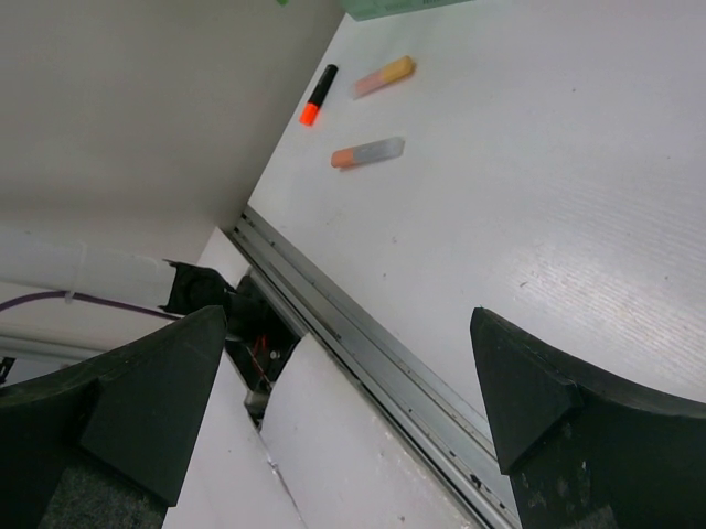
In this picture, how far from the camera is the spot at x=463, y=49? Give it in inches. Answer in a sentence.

The depth of the spot at x=463, y=49 is 20 in.

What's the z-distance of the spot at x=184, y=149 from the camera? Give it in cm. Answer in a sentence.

The spot at x=184, y=149 appears at a camera distance of 74 cm.

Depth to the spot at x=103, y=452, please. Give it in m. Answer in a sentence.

In camera coordinates, the spot at x=103, y=452 has a depth of 0.08 m.

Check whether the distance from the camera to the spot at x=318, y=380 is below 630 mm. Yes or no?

yes

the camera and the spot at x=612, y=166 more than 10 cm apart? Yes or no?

yes

